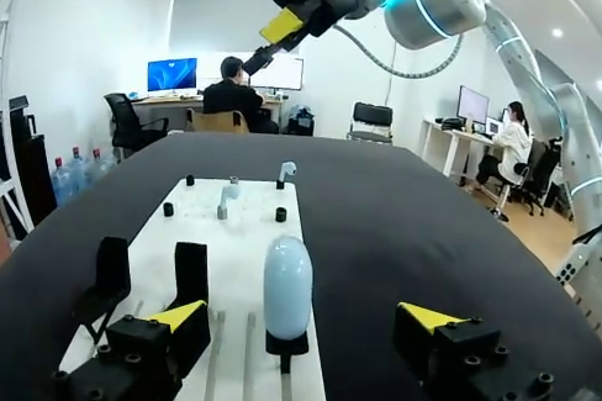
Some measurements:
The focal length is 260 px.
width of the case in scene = 2 centimetres.
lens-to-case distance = 11 centimetres.
